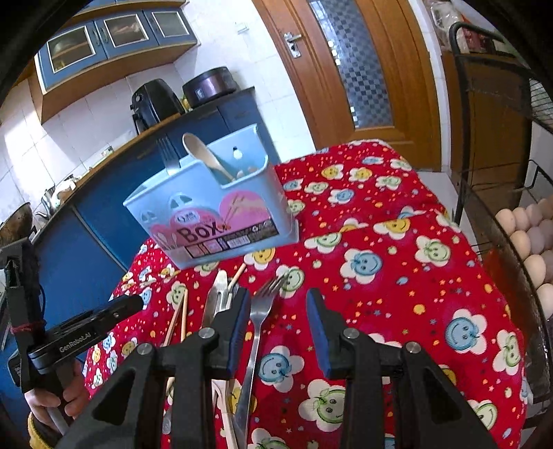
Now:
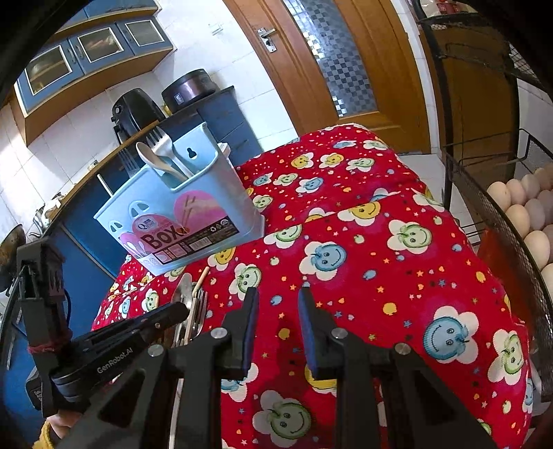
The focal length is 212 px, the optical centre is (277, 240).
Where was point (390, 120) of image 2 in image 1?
[404, 136]
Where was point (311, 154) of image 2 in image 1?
[341, 166]
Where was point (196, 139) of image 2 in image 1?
[245, 140]
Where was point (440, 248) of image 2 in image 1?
[457, 262]
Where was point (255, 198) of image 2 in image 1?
[288, 203]
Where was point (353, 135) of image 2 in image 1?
[379, 153]
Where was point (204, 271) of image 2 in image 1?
[240, 268]
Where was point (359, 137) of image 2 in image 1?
[385, 155]
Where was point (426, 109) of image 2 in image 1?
[440, 128]
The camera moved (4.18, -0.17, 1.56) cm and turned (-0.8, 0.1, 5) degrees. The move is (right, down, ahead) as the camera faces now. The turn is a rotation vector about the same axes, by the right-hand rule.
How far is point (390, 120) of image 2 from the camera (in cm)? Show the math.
Same point in image 1: (404, 136)
Lens distortion: too large to triangulate
Depth by eye: about 99.4 cm
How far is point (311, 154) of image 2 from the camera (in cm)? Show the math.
Same point in image 1: (341, 166)
Lens distortion: too large to triangulate
Depth by eye: about 32.0 cm
